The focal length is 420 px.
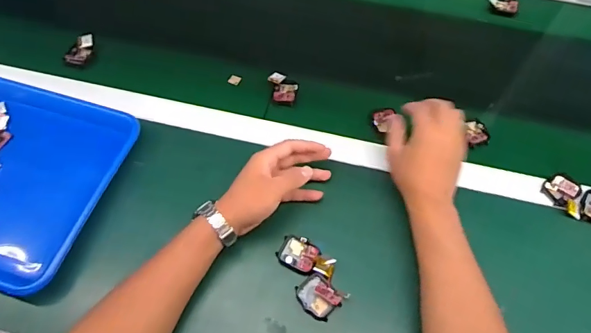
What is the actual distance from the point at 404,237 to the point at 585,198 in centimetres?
24.4

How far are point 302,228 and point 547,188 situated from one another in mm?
318

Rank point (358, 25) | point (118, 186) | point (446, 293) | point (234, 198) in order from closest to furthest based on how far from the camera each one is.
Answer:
point (446, 293), point (234, 198), point (118, 186), point (358, 25)

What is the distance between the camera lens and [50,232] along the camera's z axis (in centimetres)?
55.3

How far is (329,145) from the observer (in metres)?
0.549

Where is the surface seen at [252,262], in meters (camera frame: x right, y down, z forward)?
(-0.049, 0.109, 0.480)

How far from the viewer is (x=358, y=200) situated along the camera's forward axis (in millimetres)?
513

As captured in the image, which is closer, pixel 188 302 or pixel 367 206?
pixel 188 302

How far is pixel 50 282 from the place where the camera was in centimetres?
46.0

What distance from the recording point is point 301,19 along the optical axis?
2.563 feet

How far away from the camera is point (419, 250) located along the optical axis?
46.3 centimetres

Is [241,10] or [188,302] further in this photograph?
[241,10]

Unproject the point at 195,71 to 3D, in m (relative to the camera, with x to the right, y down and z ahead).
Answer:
(-0.175, -0.166, 0.738)

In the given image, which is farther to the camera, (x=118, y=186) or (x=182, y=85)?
(x=182, y=85)

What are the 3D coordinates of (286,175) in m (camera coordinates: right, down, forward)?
(-0.011, 0.011, 0.482)

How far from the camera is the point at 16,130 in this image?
0.569m

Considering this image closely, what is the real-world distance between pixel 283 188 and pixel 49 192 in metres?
0.326

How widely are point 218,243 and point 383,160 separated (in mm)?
222

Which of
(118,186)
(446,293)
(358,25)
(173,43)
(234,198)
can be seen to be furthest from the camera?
(358,25)

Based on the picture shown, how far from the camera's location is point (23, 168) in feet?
1.815

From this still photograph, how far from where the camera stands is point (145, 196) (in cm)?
54.1

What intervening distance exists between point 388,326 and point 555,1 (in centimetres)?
67.5

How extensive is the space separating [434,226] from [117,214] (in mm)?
373
